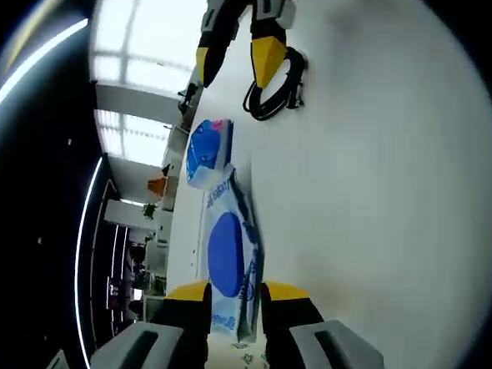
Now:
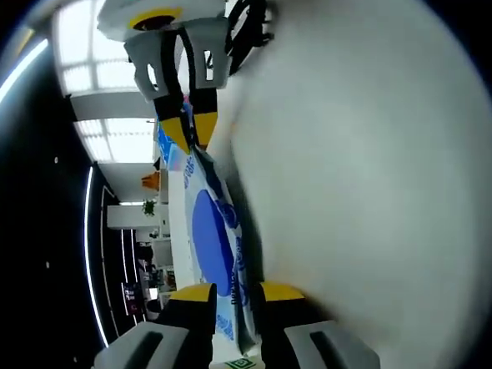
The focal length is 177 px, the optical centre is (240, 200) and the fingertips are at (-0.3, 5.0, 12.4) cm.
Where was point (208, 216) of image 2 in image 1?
[228, 233]
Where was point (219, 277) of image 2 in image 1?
[228, 282]
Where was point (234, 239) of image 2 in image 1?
[251, 250]
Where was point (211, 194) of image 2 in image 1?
[239, 218]
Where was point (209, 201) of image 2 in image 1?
[232, 223]
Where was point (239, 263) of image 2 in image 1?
[253, 267]
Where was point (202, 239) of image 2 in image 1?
[217, 250]
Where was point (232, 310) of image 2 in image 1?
[236, 305]
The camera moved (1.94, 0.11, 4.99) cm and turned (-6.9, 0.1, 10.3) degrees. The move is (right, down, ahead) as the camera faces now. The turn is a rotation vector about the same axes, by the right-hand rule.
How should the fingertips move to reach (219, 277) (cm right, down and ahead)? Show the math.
Match in image 1: (228, 282)
Lens distortion: small
Without the rotation = (228, 282) rotated by (6.9, -0.1, -10.3) degrees = (241, 258)
Disparity in x = 241 - 219 = 22 px
Pixels from centre = 241 - 240 = 1 px
Depth = (focal length * move right - pixels from centre * move ahead) / disparity = (177 * 1.94 - 1 * 4.99) / 22 = (343.38 - 4.99) / 22 = 338.39 / 22 = 15.4 cm
Right of the camera ~ -2.0 cm
Down from the camera ~ 7.2 cm
From the fingertips = (right, down, depth) - fingertips = (-2.0, 7.2, 15.4) - (-0.3, 5.0, 12.4) = (-1.7, 2.2, 3.0) cm
If I closed now, would that point be between the fingertips? no
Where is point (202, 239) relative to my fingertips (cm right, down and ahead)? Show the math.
Match in image 1: (217, 250)
Lens distortion: small
Without the rotation = (217, 250) rotated by (6.9, -0.1, -10.3) degrees = (224, 231)
Disparity in x = 224 - 202 = 22 px
Pixels from centre = 224 - 240 = -16 px
Depth = (focal length * move right - pixels from centre * move ahead) / disparity = (177 * 1.94 - (-16) * 4.99) / 22 = (343.38 - (-79.84)) / 22 = 423.22 / 22 = 19.2 cm
Right of the camera ~ -4.3 cm
Down from the camera ~ 4.3 cm
From the fingertips = (right, down, depth) - fingertips = (-4.3, 4.3, 19.2) - (-0.3, 5.0, 12.4) = (-4.0, -0.7, 6.8) cm
If I closed now, would that point be between the fingertips? no
